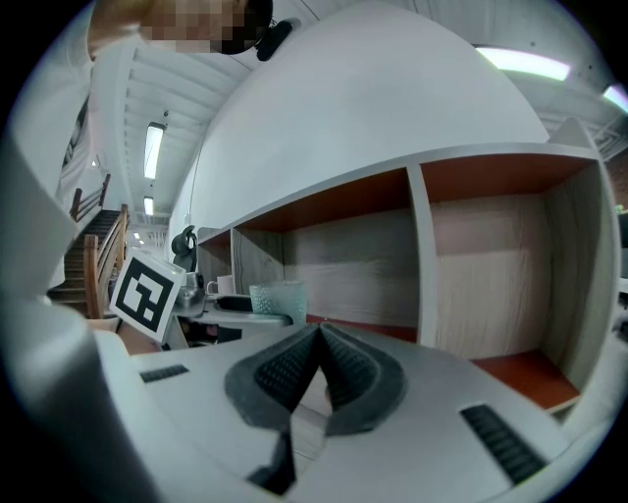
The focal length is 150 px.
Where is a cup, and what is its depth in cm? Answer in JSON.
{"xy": [278, 298], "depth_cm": 16.0}
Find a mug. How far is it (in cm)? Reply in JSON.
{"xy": [224, 285], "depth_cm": 36.2}
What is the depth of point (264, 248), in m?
0.328
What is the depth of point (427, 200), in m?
0.099
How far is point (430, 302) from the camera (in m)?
0.097
